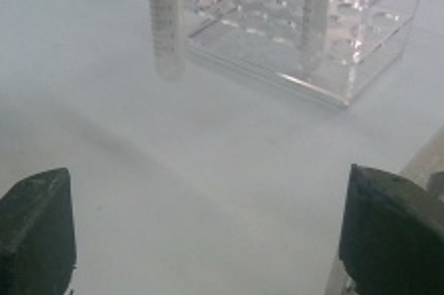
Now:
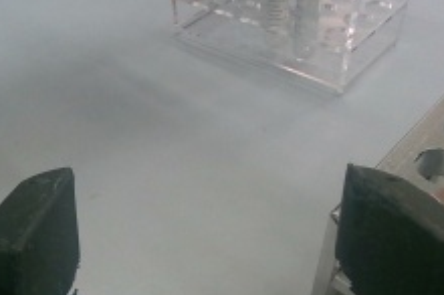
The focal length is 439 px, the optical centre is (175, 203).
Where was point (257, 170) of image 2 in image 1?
[263, 183]
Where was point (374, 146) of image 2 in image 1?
[380, 159]
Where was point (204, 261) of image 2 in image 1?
[210, 275]
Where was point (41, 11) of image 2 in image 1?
[46, 17]
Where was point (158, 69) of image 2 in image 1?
[163, 79]
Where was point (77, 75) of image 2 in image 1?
[83, 84]
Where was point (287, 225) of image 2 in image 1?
[293, 239]
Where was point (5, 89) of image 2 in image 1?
[10, 97]
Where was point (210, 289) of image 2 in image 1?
out of view
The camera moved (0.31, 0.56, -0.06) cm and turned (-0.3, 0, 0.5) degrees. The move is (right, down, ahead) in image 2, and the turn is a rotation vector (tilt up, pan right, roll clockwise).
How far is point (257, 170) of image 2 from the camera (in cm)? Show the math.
Same point in image 1: (263, 183)
Lens distortion: small
Corrected for the turn = (263, 183) rotated by (0.3, 0, -0.5) degrees = (263, 180)
Disparity in y = 180 - 170 = 10 px
Pixels from centre = 180 - 203 = -23 px
Depth = (focal length * move down - pixels from centre * move ahead) / disparity = (439 * 0.56 - (-23) * (-0.06)) / 10 = (245.84 - 1.38) / 10 = 244.46 / 10 = 24.4 cm
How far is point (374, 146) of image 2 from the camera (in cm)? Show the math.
Same point in image 1: (380, 159)
Lens distortion: small
Corrected for the turn = (380, 159) rotated by (0.3, 0, -0.5) degrees = (380, 155)
Disparity in y = 155 - 146 = 9 px, too small to triangulate
Estimated depth ~ 25.7 cm
